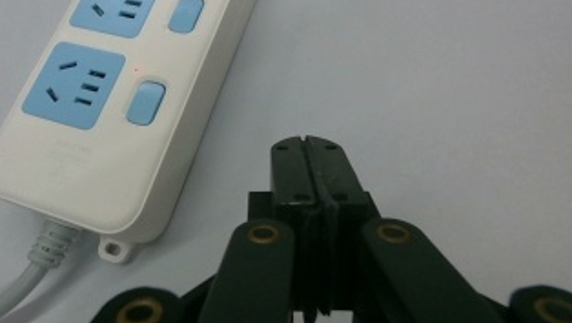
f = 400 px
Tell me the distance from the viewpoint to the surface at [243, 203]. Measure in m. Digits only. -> 0.163
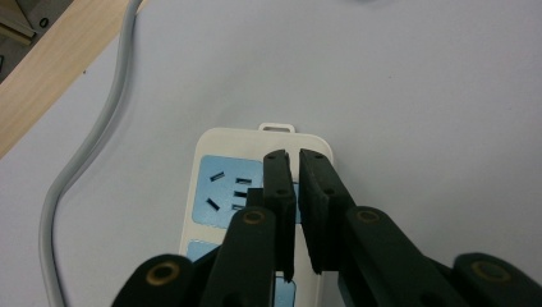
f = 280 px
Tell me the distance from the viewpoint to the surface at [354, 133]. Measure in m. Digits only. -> 0.151
